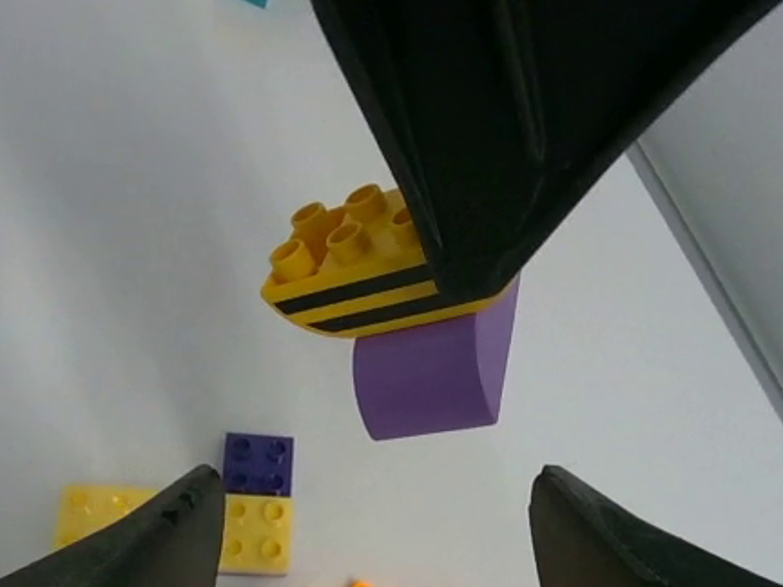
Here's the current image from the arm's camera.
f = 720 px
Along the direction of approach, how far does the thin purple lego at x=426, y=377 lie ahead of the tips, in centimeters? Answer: 2.2 cm from the fingertips.
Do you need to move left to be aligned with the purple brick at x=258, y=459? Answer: Yes.
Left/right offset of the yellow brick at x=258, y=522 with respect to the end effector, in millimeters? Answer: That's 52 mm to the left.
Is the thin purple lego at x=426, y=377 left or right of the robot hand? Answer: Right for the thin purple lego at x=426, y=377.
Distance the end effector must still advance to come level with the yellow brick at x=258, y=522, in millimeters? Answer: Something like 75 mm.
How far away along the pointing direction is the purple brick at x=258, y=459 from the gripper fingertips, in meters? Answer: Looks like 0.107 m.
